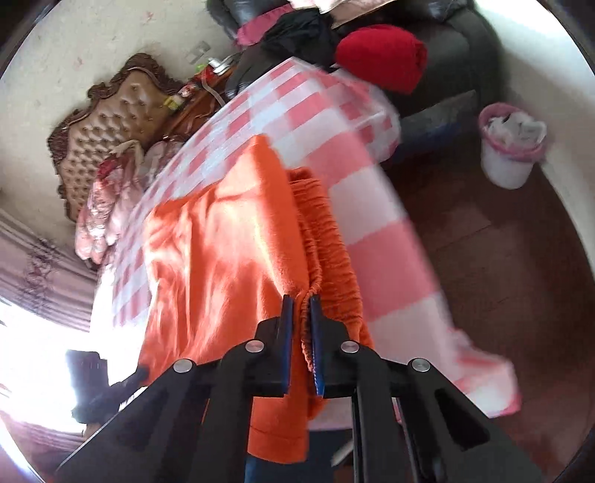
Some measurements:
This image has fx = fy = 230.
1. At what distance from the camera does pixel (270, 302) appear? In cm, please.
13.5 centimetres
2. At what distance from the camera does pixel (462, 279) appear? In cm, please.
57.9 centimetres
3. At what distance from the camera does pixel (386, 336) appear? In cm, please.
12.7 centimetres
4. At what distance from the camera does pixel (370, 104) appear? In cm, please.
45.6 centimetres
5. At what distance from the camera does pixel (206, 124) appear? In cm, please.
47.7 centimetres
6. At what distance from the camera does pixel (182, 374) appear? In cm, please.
6.0 centimetres
